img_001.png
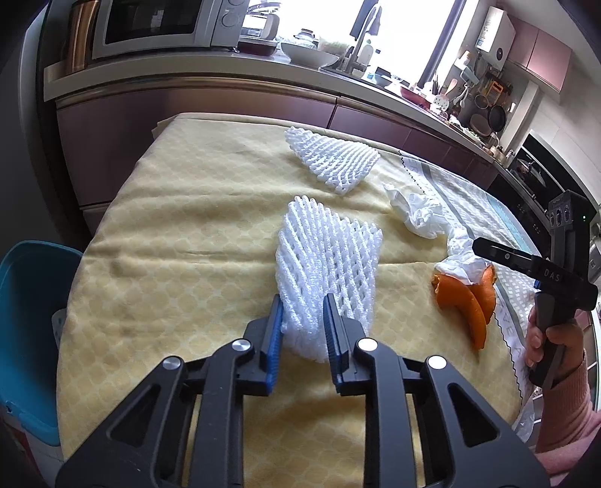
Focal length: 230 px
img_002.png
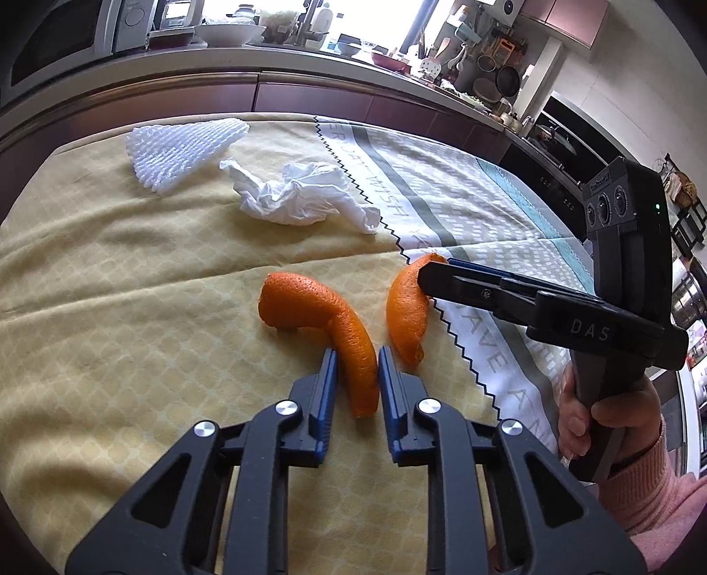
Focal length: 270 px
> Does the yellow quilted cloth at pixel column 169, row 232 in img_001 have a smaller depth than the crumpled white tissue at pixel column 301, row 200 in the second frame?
yep
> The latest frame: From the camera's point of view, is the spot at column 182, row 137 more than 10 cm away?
yep
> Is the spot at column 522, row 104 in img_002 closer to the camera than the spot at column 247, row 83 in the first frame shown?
nope
